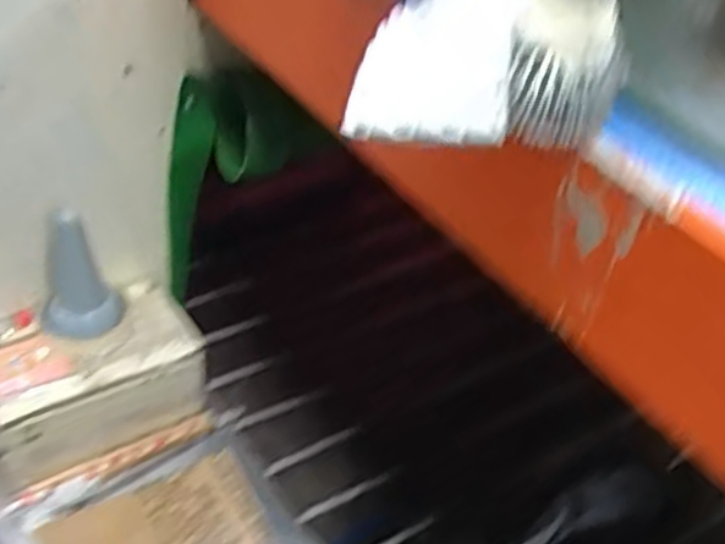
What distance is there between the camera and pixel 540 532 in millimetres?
782

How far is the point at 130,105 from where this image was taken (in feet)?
2.433

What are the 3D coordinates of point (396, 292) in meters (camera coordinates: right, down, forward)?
(0.044, 0.027, 1.118)

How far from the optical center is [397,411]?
0.986m

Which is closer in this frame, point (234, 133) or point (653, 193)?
point (653, 193)

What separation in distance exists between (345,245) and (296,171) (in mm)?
118

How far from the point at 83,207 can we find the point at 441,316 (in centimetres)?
47.9

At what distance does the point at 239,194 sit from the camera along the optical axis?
114.6cm

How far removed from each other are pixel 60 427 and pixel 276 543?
21.4cm

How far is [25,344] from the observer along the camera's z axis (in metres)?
0.781

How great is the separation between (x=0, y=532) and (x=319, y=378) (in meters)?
0.381

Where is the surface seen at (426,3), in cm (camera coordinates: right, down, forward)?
(2.9, -12.2, 39.5)

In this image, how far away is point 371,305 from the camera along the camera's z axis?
1106mm

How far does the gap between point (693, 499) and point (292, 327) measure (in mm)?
490

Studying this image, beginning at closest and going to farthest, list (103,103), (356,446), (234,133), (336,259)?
(103,103) → (234,133) → (356,446) → (336,259)

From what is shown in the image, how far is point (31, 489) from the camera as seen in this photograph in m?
0.755

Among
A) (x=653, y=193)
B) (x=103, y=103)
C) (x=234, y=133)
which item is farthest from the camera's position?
(x=234, y=133)

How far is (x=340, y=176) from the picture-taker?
116.7 cm

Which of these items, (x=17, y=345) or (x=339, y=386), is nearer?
(x=17, y=345)

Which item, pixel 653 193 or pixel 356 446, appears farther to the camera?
pixel 356 446

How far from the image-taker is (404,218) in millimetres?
1176

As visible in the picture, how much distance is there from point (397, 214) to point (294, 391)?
1.077 feet

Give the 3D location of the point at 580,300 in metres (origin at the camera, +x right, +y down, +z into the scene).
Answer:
(0.107, 0.014, 0.432)
